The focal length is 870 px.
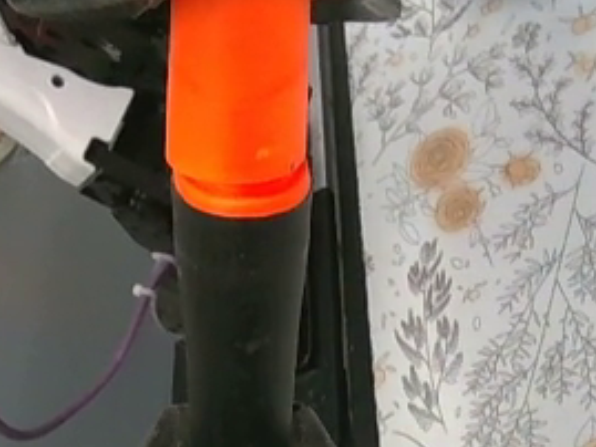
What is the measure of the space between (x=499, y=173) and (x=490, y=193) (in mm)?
12

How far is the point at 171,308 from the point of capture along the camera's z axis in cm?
59.0

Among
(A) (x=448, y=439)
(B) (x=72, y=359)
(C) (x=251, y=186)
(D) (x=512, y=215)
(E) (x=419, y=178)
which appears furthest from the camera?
(B) (x=72, y=359)

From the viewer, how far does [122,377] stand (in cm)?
59.5

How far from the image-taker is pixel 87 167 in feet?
1.458

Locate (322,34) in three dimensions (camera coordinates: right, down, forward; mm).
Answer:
(17, -135, 643)

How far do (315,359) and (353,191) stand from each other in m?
0.111

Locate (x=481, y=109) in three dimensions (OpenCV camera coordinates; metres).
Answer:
(0.105, -0.064, 0.511)

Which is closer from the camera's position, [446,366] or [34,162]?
[446,366]

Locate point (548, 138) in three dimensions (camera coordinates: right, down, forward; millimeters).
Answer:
(132, -44, 472)

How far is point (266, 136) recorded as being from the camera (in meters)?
0.091

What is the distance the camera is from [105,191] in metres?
0.457

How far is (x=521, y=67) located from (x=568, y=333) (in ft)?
0.562

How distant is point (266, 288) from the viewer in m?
0.098

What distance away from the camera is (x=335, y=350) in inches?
19.32

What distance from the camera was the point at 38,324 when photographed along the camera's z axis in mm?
693

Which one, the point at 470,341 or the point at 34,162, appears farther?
the point at 34,162

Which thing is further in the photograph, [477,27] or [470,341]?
[477,27]

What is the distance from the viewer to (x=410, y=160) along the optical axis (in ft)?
1.726

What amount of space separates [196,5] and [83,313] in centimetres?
60.4

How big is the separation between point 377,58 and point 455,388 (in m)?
0.250

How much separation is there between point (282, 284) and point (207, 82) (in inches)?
0.97

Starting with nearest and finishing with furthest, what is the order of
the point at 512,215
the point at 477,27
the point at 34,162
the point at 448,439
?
the point at 448,439
the point at 512,215
the point at 477,27
the point at 34,162
